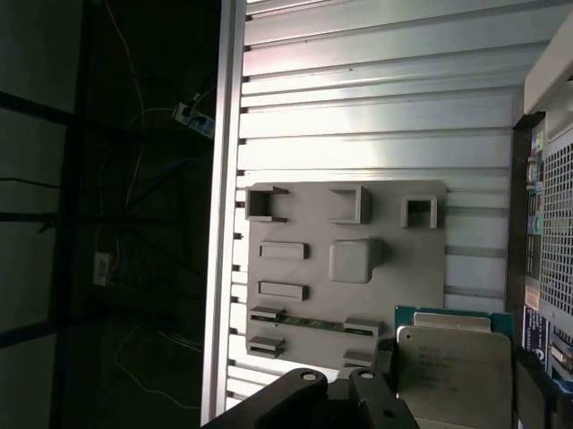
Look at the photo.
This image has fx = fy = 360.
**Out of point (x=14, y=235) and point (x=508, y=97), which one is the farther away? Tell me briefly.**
Out of point (x=14, y=235) and point (x=508, y=97), the one further from the camera is point (x=14, y=235).

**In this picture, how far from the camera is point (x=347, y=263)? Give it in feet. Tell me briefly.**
Point (x=347, y=263) is at a depth of 0.8 feet.

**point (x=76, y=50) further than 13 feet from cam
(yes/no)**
no

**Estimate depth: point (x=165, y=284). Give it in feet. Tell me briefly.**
The camera sees point (x=165, y=284) at a depth of 4.6 feet.

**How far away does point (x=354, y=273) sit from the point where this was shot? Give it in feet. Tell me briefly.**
From where the picture was taken, point (x=354, y=273) is about 0.8 feet away.

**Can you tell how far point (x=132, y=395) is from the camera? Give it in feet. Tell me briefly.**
From where the picture was taken, point (x=132, y=395) is about 4.8 feet away.

